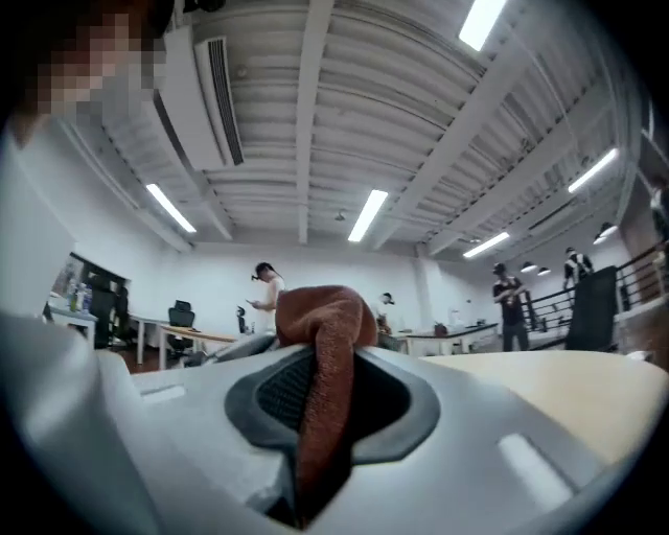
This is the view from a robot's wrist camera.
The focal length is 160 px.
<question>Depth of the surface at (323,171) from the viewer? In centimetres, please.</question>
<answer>218.0 cm</answer>
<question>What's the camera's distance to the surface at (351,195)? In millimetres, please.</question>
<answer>2667 mm</answer>
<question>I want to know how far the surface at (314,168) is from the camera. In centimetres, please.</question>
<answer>212.8 cm</answer>
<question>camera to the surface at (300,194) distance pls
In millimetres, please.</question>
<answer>2325 mm</answer>
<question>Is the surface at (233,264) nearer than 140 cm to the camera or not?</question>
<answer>no</answer>
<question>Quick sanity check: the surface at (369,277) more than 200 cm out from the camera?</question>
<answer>yes</answer>
